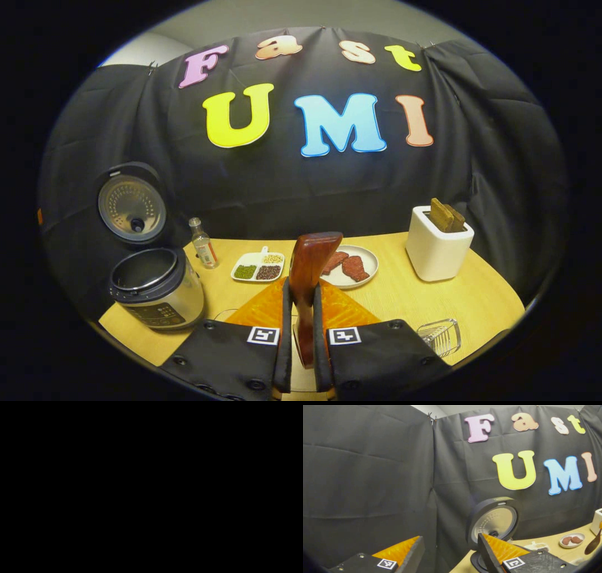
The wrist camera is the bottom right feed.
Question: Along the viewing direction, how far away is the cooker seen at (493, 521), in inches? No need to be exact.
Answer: 17 inches

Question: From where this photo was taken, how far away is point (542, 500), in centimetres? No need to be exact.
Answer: 71 centimetres

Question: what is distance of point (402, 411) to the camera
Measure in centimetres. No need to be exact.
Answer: 78 centimetres

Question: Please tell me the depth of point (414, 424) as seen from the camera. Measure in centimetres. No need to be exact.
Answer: 92 centimetres

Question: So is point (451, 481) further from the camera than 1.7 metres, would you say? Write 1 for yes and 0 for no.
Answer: 0

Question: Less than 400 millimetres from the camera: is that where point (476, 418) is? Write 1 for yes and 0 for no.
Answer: 0

